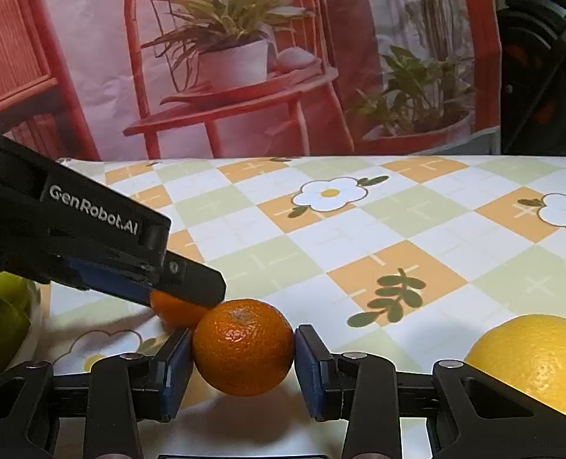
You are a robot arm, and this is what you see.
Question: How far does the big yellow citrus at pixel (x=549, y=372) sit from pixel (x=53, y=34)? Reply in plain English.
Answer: As the crow flies, pixel (x=53, y=34) to the big yellow citrus at pixel (x=549, y=372) is 85.1 centimeters.

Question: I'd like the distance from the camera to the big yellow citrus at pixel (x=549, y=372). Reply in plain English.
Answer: The range from the camera to the big yellow citrus at pixel (x=549, y=372) is 10.0 centimeters.

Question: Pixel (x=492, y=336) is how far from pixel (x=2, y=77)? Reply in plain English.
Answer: A straight line from pixel (x=2, y=77) to pixel (x=492, y=336) would be 85.6 centimeters long.

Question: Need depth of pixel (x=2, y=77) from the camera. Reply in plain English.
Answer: The estimated depth of pixel (x=2, y=77) from the camera is 66.2 centimeters.

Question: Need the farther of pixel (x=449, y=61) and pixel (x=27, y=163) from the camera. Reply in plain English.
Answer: Between pixel (x=27, y=163) and pixel (x=449, y=61), the one that lies farther from the camera is pixel (x=449, y=61).

